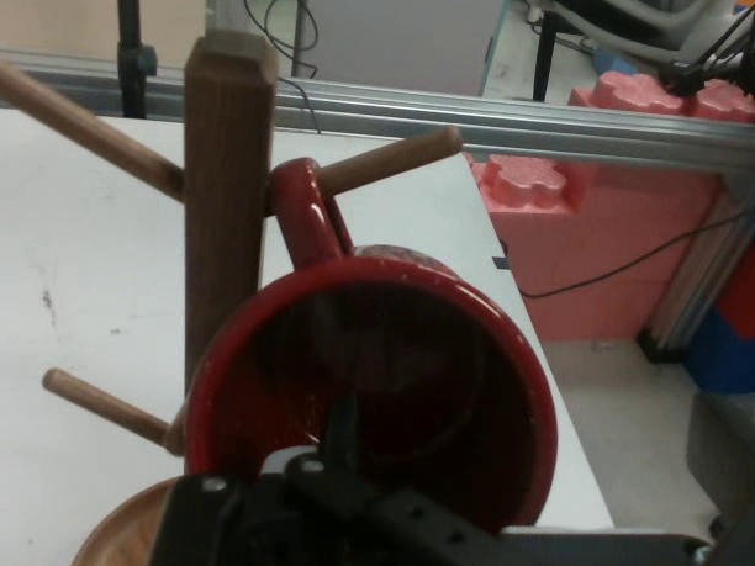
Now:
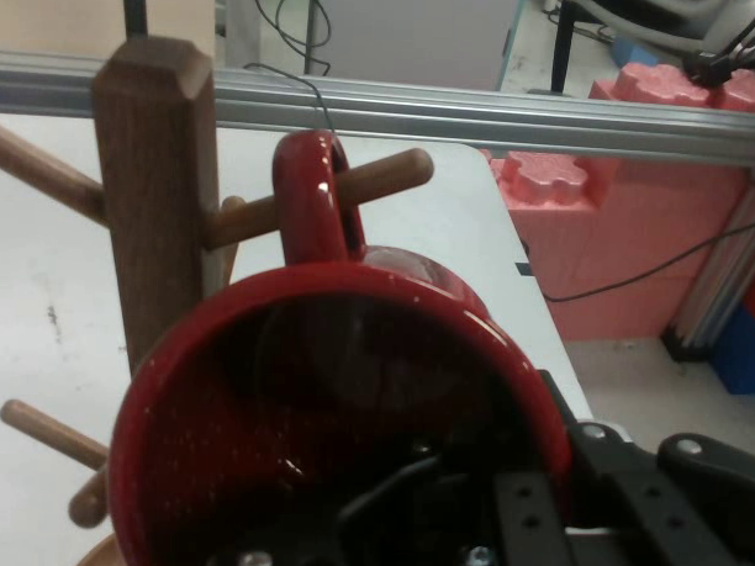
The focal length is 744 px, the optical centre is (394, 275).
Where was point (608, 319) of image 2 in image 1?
[586, 321]
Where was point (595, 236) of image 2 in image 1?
[573, 238]
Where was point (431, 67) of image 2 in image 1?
[415, 72]
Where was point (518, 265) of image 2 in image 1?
[496, 261]
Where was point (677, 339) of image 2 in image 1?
[653, 341]
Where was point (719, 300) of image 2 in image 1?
[693, 302]
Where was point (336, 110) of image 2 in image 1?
[322, 111]
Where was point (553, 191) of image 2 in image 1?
[532, 195]
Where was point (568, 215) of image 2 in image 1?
[546, 217]
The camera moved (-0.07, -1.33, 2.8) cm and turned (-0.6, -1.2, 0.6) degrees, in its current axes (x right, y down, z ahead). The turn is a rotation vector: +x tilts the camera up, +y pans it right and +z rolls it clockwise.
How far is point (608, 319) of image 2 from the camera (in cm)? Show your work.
Same point in image 1: (586, 321)
Lens distortion: small
Without the rotation = (586, 321) rotated by (0.6, 1.2, -0.6) degrees = (603, 311)
Parallax in y = 311 - 319 = -8 px, too small to triangulate
Depth by eye ~ 138.2 cm
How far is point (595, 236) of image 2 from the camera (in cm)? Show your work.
Same point in image 1: (573, 238)
Lens distortion: small
Without the rotation = (573, 238) rotated by (0.6, 1.2, -0.6) degrees = (589, 228)
Parallax in y = 228 - 236 = -8 px, too small to triangulate
Depth by eye ~ 122.1 cm
